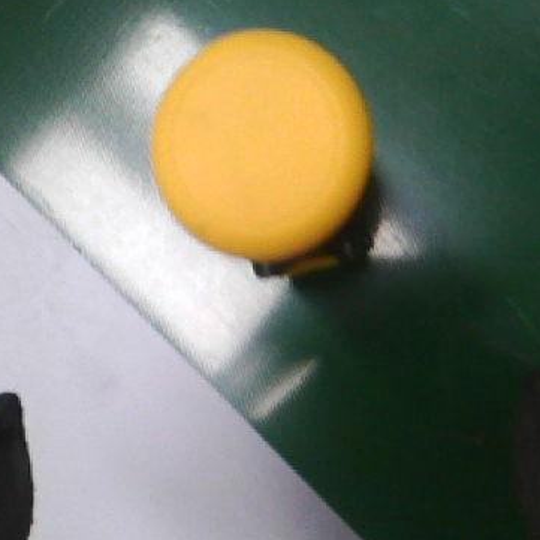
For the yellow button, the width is 2.8 cm.
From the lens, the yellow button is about 9.0 cm away.
